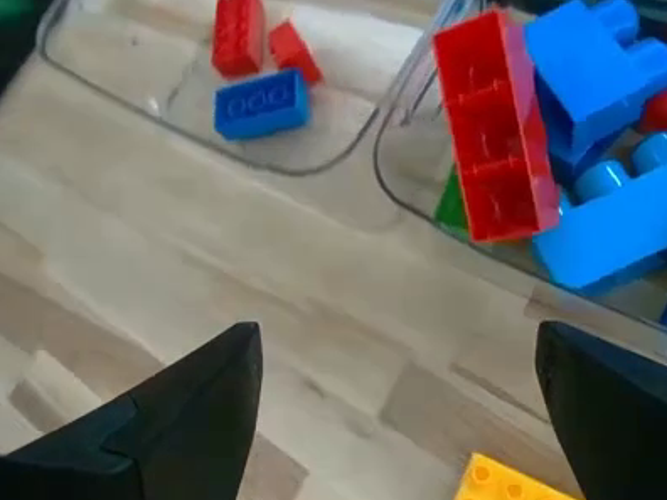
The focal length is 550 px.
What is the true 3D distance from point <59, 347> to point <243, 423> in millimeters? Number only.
363
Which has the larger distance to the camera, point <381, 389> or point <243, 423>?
point <381, 389>
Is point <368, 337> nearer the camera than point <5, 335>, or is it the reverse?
point <368, 337>
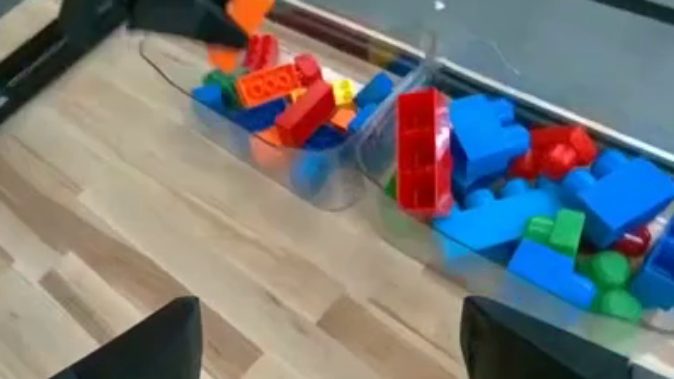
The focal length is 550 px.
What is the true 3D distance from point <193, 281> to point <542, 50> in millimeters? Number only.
1652
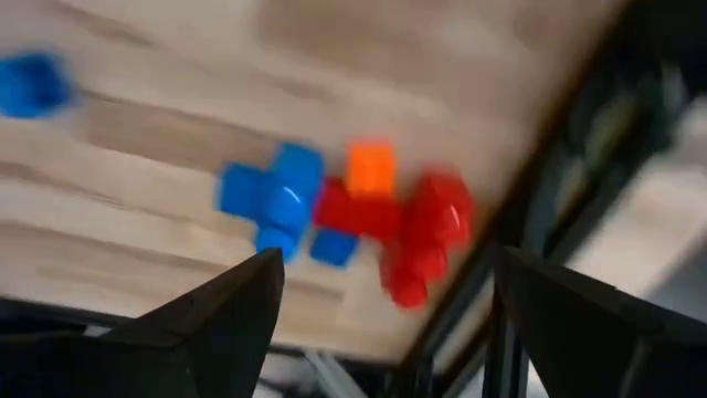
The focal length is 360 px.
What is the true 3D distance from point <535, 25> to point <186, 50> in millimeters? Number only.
213
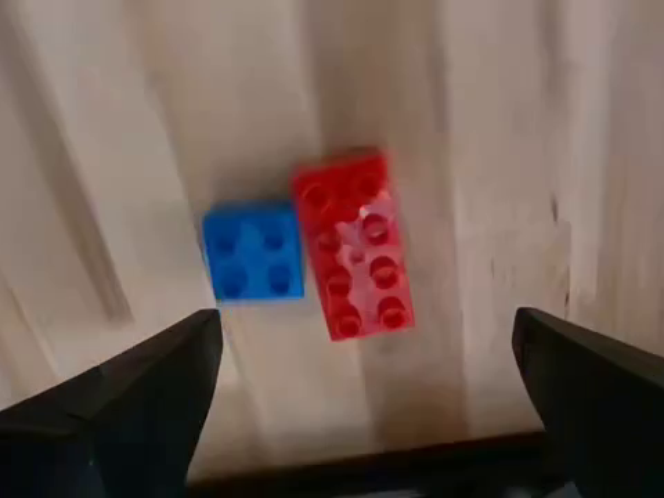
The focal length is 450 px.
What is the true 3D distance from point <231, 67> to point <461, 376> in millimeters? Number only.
158
